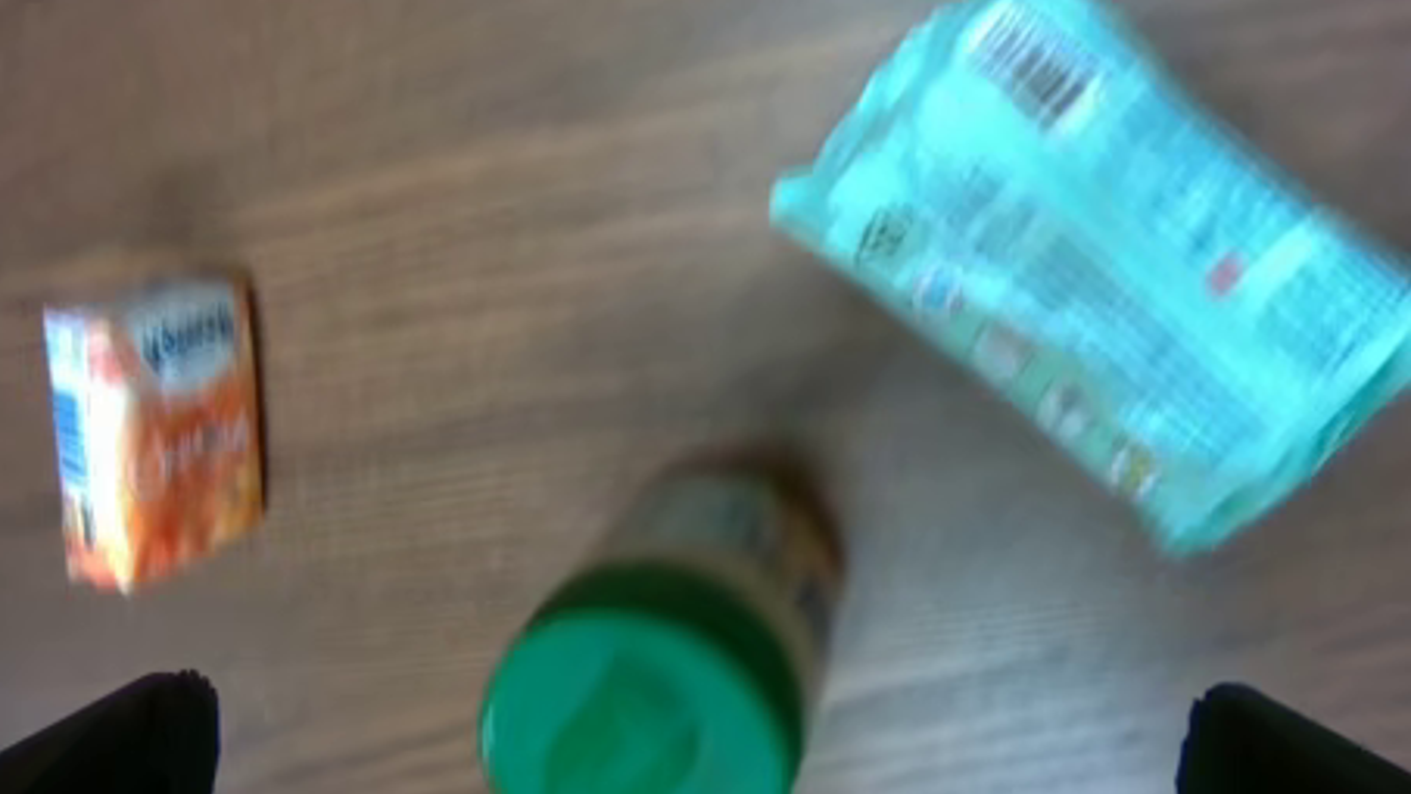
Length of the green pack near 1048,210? ~0.123 m
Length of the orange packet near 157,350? ~0.078 m
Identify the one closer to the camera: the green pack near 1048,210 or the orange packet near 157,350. The green pack
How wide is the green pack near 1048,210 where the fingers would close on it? ~0.069 m
